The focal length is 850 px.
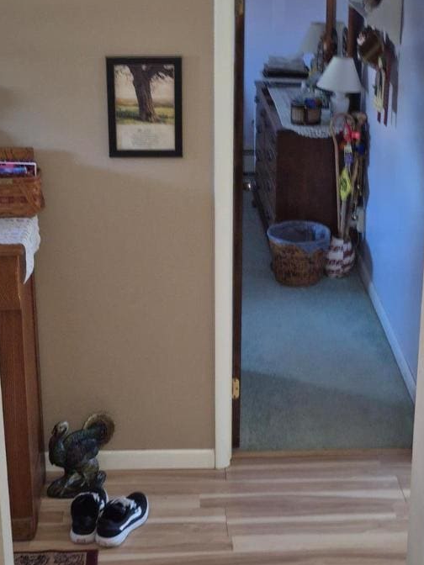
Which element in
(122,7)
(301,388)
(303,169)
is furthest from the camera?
(303,169)

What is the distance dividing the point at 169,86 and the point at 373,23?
5.05 ft

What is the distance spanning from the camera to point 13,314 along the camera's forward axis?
273 centimetres

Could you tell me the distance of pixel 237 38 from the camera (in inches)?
113

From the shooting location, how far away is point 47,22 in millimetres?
2803

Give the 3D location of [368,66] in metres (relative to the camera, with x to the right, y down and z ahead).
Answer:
(0.88, -1.22, 4.73)

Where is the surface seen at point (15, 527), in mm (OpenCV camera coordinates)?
(-675, 843, 2918)

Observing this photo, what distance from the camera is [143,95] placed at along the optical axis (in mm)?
2881

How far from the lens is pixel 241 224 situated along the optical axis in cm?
315

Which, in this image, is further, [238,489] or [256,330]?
[256,330]

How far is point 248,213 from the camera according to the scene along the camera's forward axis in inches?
243

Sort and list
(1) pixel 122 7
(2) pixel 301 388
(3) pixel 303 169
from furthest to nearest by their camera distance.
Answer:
(3) pixel 303 169 > (2) pixel 301 388 > (1) pixel 122 7

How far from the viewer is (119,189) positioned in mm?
2994

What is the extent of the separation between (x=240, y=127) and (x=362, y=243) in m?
2.23

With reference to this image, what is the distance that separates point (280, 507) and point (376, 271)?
1889 mm

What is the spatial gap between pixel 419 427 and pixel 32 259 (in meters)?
1.39

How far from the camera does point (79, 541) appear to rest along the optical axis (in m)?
2.92

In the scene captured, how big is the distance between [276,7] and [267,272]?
89.3 inches

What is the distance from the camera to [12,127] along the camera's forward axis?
115 inches

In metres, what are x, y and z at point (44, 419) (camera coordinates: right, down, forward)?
(-0.64, 0.53, 3.24)

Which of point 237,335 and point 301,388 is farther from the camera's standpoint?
point 301,388

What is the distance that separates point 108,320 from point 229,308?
0.45 m

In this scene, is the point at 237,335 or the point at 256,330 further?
the point at 256,330
